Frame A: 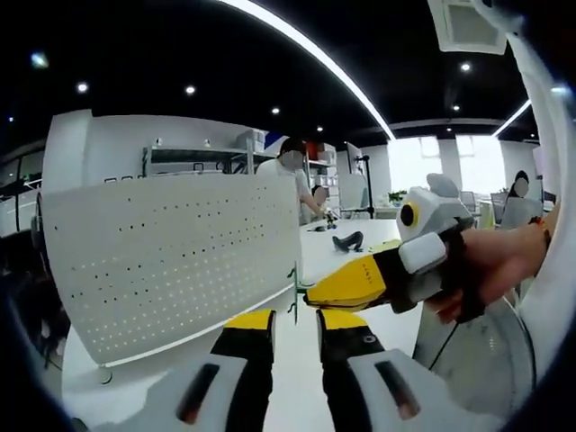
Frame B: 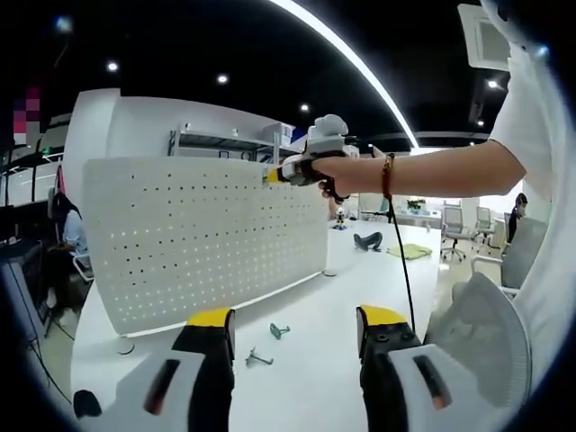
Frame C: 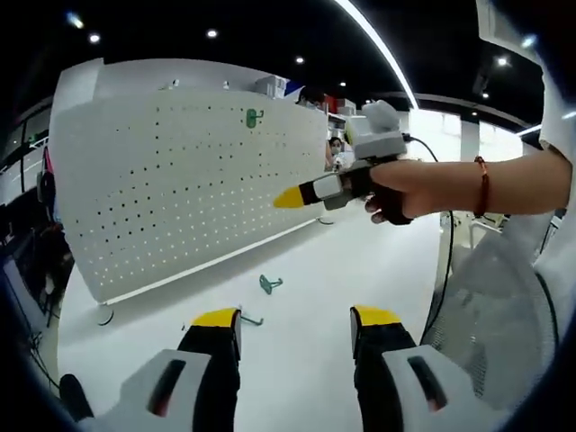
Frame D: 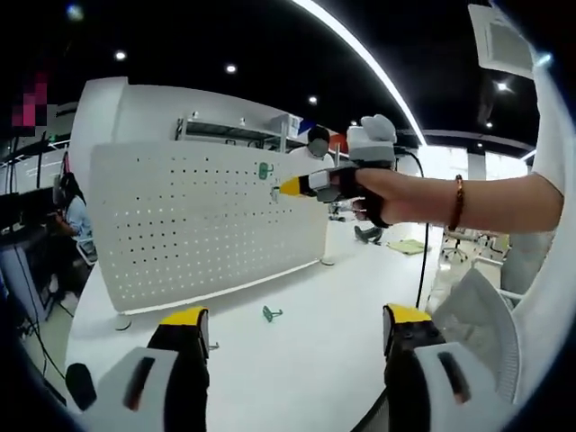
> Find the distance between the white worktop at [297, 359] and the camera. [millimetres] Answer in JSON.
{"answer_mm": 262}
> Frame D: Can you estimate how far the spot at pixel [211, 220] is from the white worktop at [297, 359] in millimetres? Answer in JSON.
{"answer_mm": 337}
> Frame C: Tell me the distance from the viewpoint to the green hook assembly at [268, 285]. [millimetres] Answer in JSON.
{"answer_mm": 320}
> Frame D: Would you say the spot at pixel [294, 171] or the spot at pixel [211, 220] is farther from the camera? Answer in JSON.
{"answer": "spot at pixel [294, 171]"}
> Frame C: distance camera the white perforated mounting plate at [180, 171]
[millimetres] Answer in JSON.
{"answer_mm": 296}
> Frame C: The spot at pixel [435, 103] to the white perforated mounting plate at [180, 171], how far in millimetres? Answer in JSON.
{"answer_mm": 5990}
